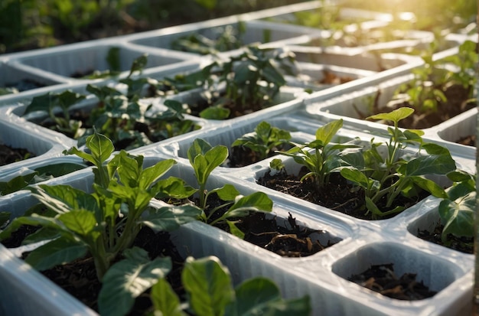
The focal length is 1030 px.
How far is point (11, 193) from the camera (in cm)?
69.1
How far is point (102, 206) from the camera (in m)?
0.613
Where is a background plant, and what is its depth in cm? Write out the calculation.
Location: (320, 154)
Edge pixels: (301, 180), (342, 119)
Size in pixels = √((342 - 301)² + (180 - 119)²) = 73 px
True size ≈ 5.0 cm
Distance from the camera = focal length · true size / size in pixels = 1030 · 5.0 / 73 = 70.5 cm
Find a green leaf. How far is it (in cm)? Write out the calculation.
Location: (65, 198)
Edge pixels: (32, 191), (98, 205)
Size in pixels = √((98 - 32)² + (205 - 191)²) = 67 px
True size ≈ 4.0 cm
Distance from the camera = focal length · true size / size in pixels = 1030 · 4.0 / 67 = 61.5 cm
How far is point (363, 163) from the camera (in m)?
0.689
